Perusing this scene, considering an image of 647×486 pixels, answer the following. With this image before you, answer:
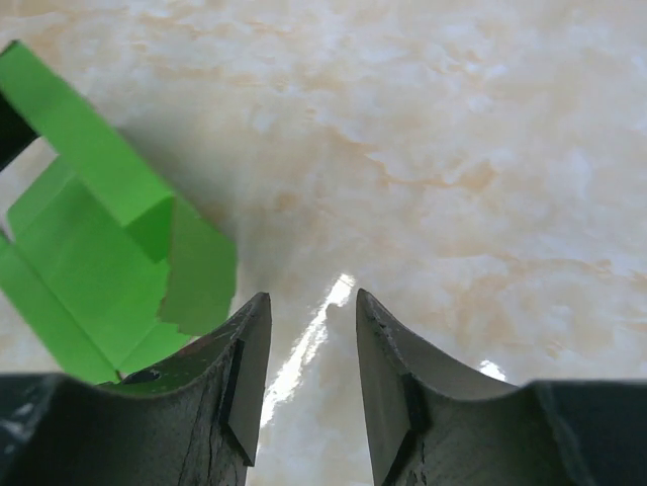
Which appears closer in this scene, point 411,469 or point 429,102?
point 411,469

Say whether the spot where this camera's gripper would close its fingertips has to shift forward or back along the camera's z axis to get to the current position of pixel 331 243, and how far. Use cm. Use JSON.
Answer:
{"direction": "forward", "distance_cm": 8.1}

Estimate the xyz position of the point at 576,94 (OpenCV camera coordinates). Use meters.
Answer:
(0.142, -0.085, 0.220)

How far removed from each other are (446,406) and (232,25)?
28.5 centimetres

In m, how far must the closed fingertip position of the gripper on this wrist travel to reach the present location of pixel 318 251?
0.08

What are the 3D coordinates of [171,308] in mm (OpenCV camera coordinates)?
(-64, 26, 166)

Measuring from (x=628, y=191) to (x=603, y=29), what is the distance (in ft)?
0.31

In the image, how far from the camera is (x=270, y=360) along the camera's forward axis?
8.86 inches

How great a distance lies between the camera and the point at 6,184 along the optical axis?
0.904 ft

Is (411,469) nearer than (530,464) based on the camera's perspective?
No

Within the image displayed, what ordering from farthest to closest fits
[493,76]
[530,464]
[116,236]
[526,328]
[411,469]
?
[116,236]
[493,76]
[526,328]
[411,469]
[530,464]

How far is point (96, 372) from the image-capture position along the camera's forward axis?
0.24m

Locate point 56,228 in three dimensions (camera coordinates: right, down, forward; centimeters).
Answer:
(-17.6, -1.2, 25.8)

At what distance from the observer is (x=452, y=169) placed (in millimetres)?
225

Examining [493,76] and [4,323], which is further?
[4,323]

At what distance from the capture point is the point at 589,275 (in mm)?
204

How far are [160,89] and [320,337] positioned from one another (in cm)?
19.6

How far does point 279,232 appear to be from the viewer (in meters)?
0.24

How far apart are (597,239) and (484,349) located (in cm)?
8.3

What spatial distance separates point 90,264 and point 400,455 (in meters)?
0.24

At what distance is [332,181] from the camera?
23.6 centimetres

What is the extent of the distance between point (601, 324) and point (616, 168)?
0.275ft

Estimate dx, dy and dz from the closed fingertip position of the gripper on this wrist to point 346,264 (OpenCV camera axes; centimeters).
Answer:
(1.7, -1.0, 7.7)

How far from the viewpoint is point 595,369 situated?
7.75 inches

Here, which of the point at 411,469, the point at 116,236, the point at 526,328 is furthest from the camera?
the point at 116,236

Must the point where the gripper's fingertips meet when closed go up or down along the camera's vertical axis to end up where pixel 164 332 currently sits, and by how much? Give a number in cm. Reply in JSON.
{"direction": "down", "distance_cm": 3.1}

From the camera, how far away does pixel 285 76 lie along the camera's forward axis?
252 mm
